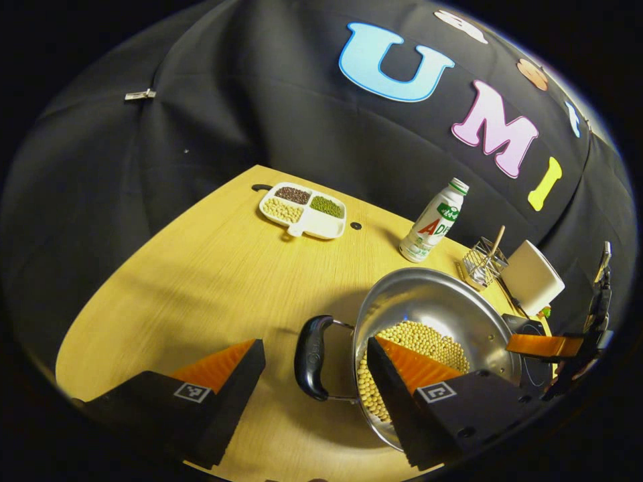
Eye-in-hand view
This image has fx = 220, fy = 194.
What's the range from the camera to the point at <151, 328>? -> Approx. 14.5 cm
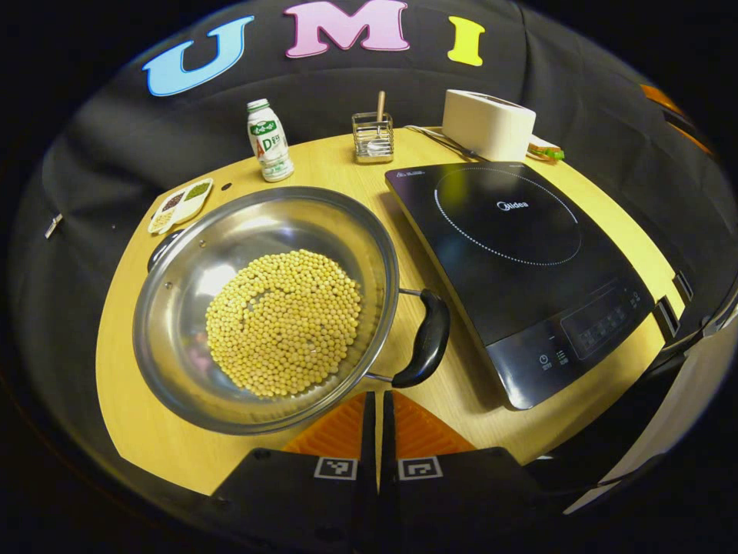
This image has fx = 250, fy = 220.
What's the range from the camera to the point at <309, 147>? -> Approx. 53.7 cm
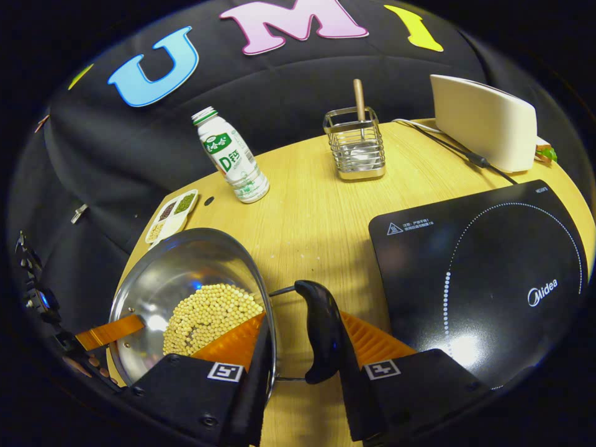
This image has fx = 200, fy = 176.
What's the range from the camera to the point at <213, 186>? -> Approx. 47.3 cm
